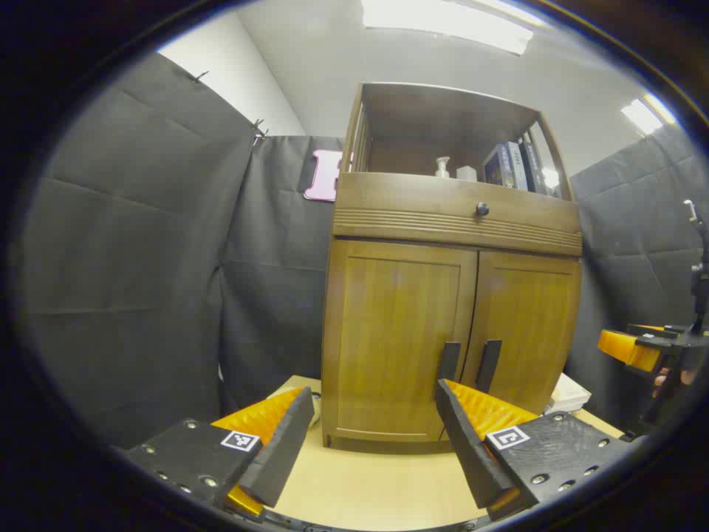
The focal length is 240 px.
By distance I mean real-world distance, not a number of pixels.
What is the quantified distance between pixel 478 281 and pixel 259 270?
90.0cm

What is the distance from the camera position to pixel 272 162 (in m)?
1.114

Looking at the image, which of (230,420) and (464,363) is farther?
(464,363)

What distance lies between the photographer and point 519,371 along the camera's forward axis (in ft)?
1.248

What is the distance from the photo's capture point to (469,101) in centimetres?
54.1

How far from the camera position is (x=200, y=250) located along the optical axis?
2.661 ft

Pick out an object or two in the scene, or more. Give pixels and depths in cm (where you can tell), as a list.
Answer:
- table (372, 480)
- round dark knob (481, 209): 40.9 cm
- brown wooden shoe cabinet (447, 222): 43.3 cm

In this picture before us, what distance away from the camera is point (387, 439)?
0.419 metres

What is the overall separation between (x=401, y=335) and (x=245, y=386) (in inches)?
37.79

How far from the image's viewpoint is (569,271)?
37.4 centimetres

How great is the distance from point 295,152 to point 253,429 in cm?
135.7

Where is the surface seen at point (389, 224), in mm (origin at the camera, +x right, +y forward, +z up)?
(68, 449, 93)

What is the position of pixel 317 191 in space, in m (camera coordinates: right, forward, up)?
(-0.184, 1.104, 0.415)

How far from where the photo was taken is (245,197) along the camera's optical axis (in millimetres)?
1051

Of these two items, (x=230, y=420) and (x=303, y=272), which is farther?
(x=303, y=272)

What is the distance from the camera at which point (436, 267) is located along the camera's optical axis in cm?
43.0

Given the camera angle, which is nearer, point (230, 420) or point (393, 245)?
point (230, 420)

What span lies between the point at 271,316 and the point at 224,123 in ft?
3.690
